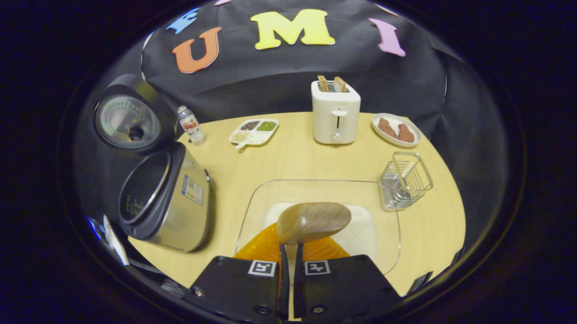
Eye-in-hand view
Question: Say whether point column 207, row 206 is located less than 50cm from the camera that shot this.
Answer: yes

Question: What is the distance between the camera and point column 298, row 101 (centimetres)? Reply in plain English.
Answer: It's 63.7cm away.

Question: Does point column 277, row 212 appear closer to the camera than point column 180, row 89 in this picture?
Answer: yes

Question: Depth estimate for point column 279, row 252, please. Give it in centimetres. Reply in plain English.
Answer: About 8.5cm from the camera.

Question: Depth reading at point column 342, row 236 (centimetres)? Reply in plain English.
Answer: It's 21.4cm away.

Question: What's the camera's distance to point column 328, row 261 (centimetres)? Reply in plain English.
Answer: It's roughly 6.4cm from the lens.

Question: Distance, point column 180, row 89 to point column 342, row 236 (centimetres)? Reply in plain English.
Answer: Around 96.3cm, point to point.

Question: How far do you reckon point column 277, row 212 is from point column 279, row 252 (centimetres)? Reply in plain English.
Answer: They're about 20.4cm apart.

